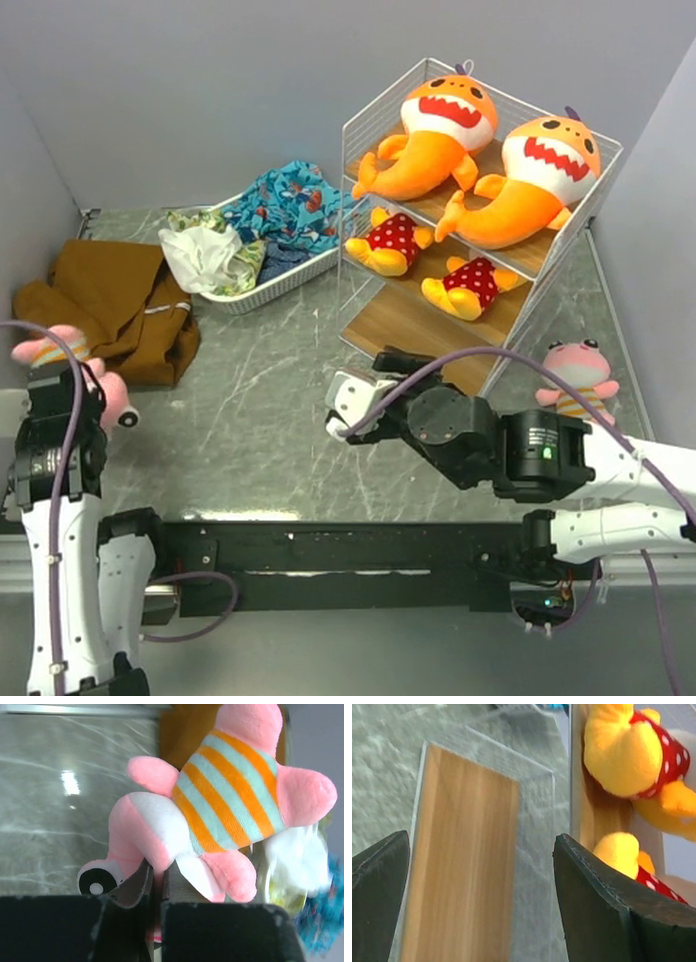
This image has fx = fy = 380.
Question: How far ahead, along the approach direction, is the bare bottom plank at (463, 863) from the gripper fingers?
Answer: The bare bottom plank at (463, 863) is 0.180 meters ahead.

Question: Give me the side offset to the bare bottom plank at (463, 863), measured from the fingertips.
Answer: From here, 0.038 meters left.

